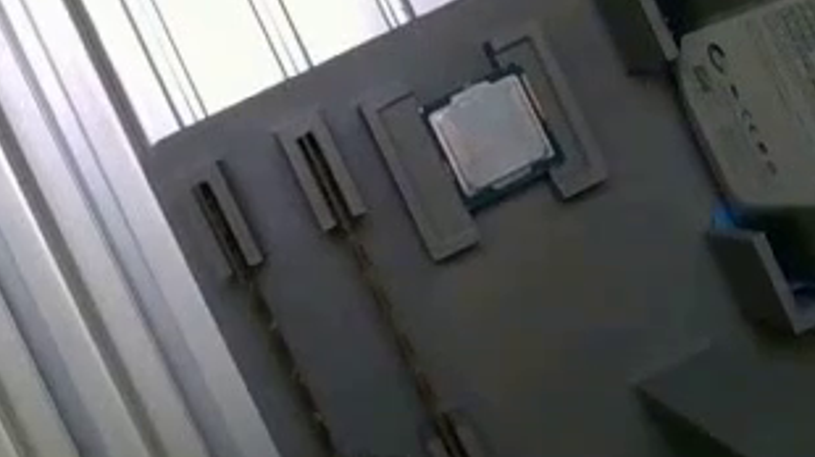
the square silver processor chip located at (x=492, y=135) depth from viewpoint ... 336 mm.
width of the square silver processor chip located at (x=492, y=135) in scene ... 33 mm.
